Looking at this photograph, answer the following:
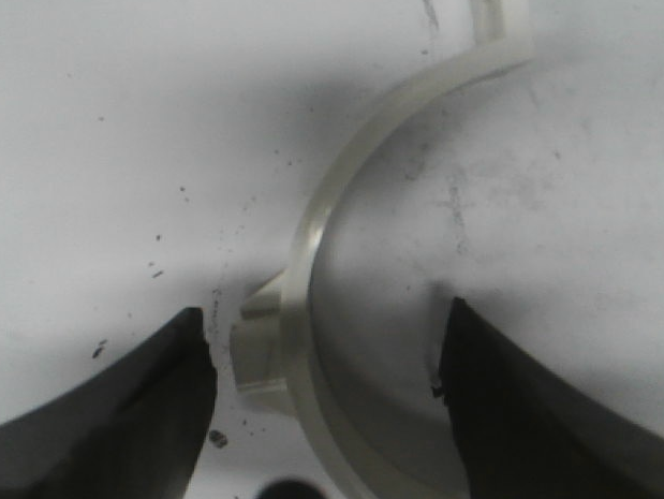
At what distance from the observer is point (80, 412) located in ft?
0.251

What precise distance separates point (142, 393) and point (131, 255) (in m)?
0.058

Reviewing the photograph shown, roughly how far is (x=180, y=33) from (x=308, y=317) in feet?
0.249

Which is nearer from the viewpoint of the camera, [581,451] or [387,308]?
[581,451]

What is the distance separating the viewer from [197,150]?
130 mm

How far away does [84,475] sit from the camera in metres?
0.068

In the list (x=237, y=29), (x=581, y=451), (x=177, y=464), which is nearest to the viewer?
(x=581, y=451)

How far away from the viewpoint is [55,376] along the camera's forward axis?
140 millimetres

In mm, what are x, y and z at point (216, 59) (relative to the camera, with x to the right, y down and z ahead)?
(-28, -46, 127)

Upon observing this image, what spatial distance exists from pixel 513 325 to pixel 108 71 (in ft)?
0.391

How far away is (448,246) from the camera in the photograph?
13.3cm

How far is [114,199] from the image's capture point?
0.133 meters

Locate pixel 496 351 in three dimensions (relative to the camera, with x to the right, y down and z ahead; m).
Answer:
(0.031, 0.019, 0.099)

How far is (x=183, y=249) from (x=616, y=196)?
109 mm

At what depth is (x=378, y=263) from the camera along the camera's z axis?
13.4cm

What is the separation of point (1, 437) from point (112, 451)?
0.55 inches

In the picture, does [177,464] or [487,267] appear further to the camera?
[487,267]

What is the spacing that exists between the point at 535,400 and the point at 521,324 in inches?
2.20

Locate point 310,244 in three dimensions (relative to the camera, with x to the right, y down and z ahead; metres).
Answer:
(-0.005, -0.001, 0.133)

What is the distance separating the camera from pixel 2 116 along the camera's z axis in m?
0.130

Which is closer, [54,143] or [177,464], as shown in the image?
[177,464]

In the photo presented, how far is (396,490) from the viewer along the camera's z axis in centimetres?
14.0

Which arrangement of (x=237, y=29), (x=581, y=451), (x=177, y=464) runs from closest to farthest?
(x=581, y=451)
(x=177, y=464)
(x=237, y=29)
